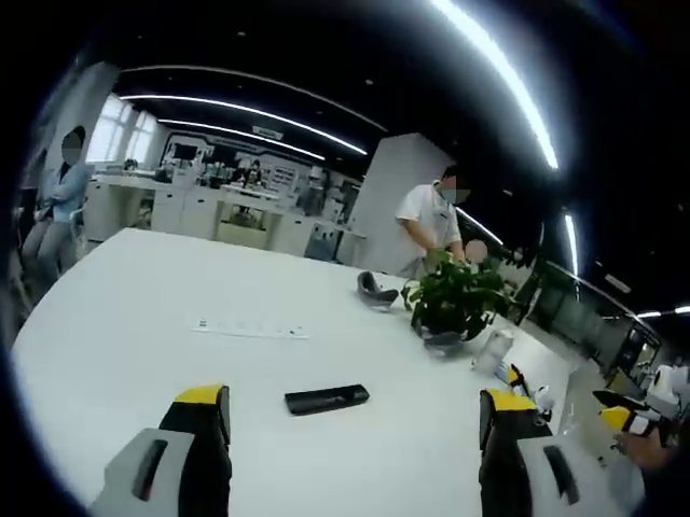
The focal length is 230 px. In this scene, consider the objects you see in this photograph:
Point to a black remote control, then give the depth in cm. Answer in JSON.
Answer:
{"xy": [326, 400], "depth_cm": 33.1}

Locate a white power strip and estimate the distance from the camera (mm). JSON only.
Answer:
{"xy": [248, 330], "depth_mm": 437}

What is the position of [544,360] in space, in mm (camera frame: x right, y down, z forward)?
(1004, 452, 848)

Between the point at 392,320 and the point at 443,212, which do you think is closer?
the point at 392,320

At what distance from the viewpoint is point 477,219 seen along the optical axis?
3.239m

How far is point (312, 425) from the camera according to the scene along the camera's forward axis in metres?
0.283

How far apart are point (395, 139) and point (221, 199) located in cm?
218.6

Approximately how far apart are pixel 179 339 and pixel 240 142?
453.6cm

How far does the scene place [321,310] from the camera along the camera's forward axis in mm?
647

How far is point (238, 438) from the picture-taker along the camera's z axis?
211mm

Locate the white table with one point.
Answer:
[130,323]

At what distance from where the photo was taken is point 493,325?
1112 mm

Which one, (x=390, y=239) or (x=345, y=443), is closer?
(x=345, y=443)

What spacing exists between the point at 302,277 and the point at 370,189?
2.397m

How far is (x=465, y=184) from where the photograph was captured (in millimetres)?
1400

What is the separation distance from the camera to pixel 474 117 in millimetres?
1611

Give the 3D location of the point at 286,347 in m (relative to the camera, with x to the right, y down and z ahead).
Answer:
(-0.146, 0.147, 0.437)

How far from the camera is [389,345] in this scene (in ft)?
1.945

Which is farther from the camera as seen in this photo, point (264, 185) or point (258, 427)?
point (264, 185)

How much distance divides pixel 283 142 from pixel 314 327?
178.29 inches
